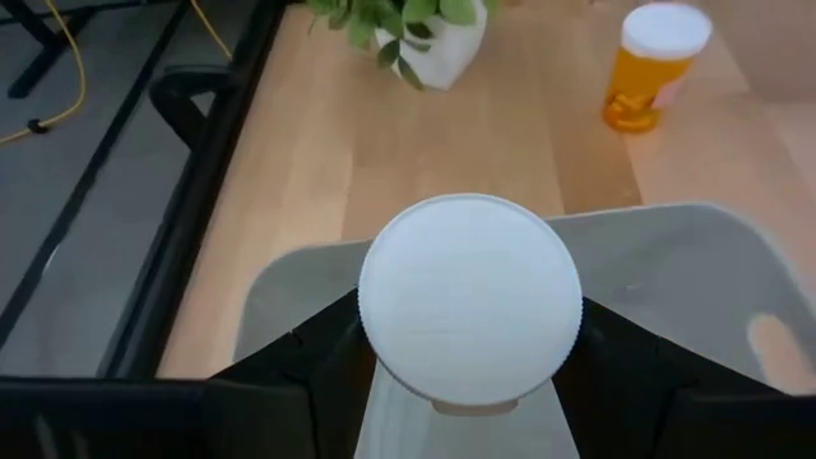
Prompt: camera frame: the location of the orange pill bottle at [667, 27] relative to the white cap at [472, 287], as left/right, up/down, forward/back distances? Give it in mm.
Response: 134 right, 128 up, 150 forward

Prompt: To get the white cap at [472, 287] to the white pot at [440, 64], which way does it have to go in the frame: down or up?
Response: up

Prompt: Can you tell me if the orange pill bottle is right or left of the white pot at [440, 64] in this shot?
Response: right

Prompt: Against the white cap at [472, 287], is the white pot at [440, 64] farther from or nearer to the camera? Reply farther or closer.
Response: farther

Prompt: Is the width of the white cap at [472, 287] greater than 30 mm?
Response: yes

